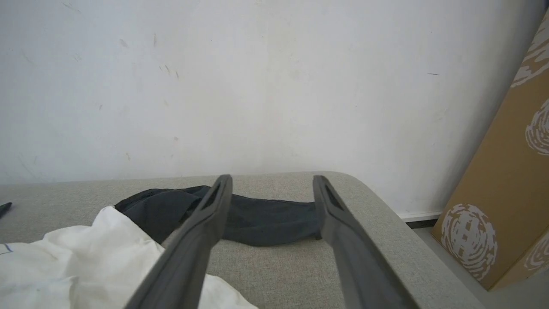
**Question:** Tell me the distance from the viewpoint to the spot at (434, 107).
A) 293 mm B) 570 mm
**Answer:** B

**Question:** Tell me the distance from the viewpoint to the spot at (160, 98).
A) 903 mm B) 3459 mm C) 462 mm D) 1768 mm
**Answer:** C

**Question:** Tell me the distance from the viewpoint to the spot at (360, 207).
A) 608 mm B) 241 mm C) 383 mm D) 152 mm
**Answer:** C

**Question:** Tell me the distance from the viewpoint to the spot at (55, 126).
A) 467 mm B) 256 mm C) 140 mm
**Answer:** A

